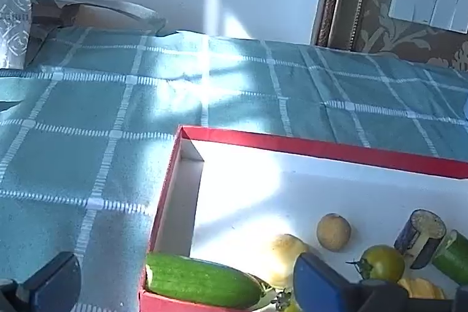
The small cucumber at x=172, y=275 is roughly 1 inch across.
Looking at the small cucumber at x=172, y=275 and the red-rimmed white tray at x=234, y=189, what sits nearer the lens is the small cucumber.
